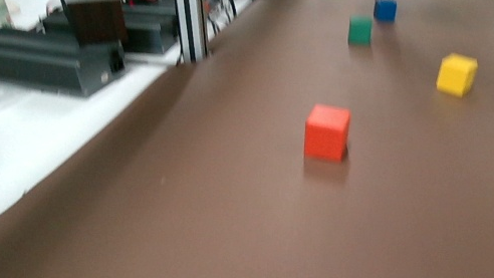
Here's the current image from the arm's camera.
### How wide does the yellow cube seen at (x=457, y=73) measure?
0.060 metres

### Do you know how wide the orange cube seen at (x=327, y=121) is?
0.052 metres

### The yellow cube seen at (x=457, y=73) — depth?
0.683 metres

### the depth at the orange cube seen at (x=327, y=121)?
0.479 metres

